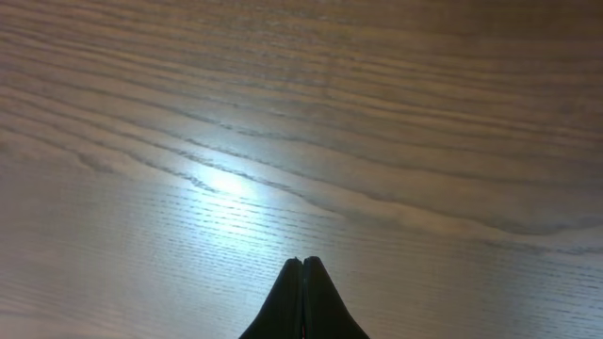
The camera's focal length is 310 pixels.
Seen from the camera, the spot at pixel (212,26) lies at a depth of 19 cm.
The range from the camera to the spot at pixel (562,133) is 18 cm.
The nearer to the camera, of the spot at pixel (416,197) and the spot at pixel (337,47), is the spot at pixel (337,47).
